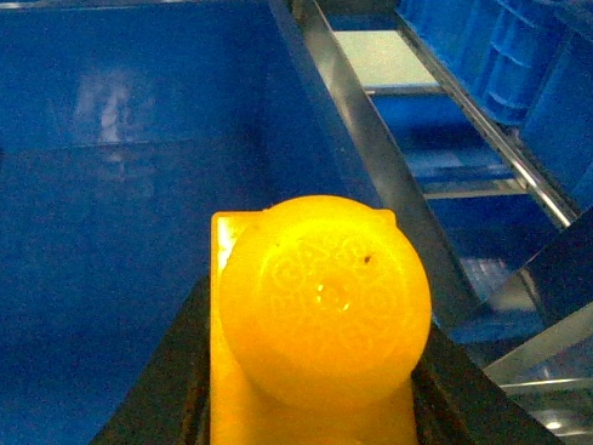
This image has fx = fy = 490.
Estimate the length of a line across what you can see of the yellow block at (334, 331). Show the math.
Actual size ≈ 3.2 cm
Edge pixels: (211, 331), (428, 331)
Apparent size = 428 − 211 = 217 px
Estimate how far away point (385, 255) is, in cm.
6.7
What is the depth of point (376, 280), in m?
0.06
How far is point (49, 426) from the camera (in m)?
0.35
